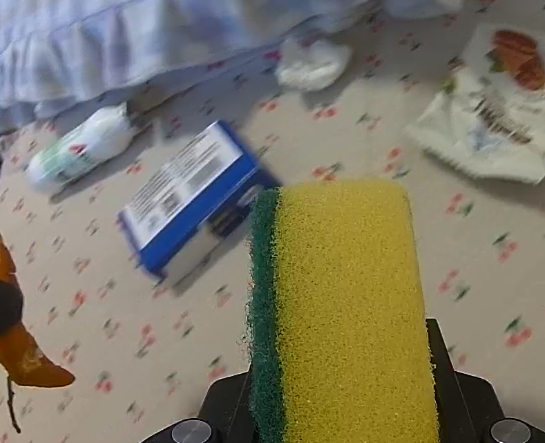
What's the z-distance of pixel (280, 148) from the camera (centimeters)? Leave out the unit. 30.9
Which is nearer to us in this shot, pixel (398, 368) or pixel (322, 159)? pixel (398, 368)
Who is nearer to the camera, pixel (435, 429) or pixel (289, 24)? pixel (435, 429)
